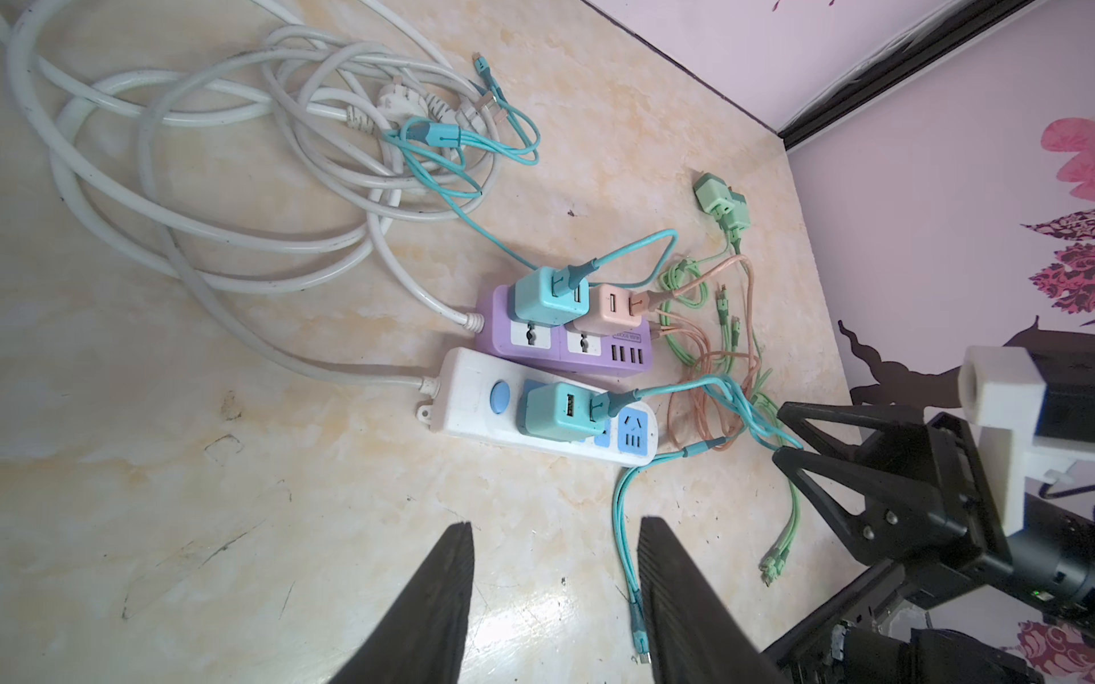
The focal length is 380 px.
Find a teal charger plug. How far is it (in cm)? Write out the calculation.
Location: (538, 307)
Opposite edges: (514, 296), (588, 296)
Span in the image = 588 - 514 = 74 px
Physical span ≈ 5.0 cm
Depth = focal length × physical span / span in the image = 380 × 5.0 / 74 = 25.7 cm
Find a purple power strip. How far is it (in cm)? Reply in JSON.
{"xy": [545, 347], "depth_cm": 28.6}
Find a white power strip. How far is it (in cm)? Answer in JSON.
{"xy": [477, 407], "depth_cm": 24.6}
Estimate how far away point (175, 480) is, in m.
0.183
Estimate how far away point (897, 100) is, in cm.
67.8
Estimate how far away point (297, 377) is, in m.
0.220
